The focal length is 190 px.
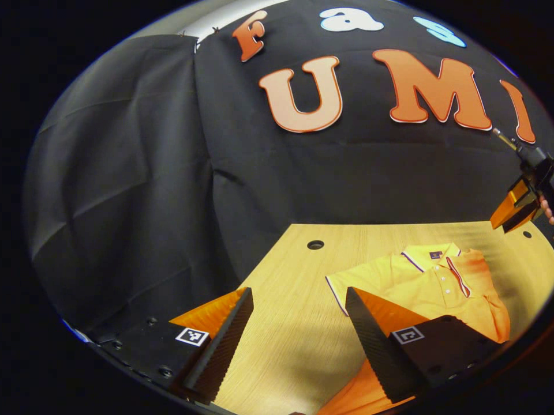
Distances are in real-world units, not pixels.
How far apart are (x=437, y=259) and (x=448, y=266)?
4.4 centimetres

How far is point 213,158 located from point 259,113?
0.886ft

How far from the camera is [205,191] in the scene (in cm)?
66.9

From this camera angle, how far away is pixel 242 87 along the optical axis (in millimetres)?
600

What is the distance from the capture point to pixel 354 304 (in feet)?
0.396

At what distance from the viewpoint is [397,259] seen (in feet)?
1.268

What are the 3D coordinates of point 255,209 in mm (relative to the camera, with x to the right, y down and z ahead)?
(-91, 9, 767)

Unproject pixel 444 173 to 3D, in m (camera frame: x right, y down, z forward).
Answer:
(0.538, -0.135, 0.408)

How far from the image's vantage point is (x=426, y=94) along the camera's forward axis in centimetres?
30.8

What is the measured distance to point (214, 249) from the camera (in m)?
0.699

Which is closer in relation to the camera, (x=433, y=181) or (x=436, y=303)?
(x=436, y=303)

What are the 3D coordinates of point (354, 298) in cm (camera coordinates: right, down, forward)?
(6.1, 8.6, 12.5)

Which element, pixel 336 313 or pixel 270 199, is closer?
pixel 336 313

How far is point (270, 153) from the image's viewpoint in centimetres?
68.9

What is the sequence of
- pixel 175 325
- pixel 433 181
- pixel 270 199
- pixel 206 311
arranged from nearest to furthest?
pixel 175 325
pixel 206 311
pixel 433 181
pixel 270 199

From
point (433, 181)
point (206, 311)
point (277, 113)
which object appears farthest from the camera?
point (277, 113)

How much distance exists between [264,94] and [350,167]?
459mm

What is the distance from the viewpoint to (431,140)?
0.384 meters

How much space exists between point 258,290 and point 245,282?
0.175ft

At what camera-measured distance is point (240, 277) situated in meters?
0.788

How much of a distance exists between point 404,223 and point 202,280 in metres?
0.819

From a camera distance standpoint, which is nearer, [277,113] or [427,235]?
[427,235]

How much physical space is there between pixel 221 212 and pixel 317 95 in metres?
0.611
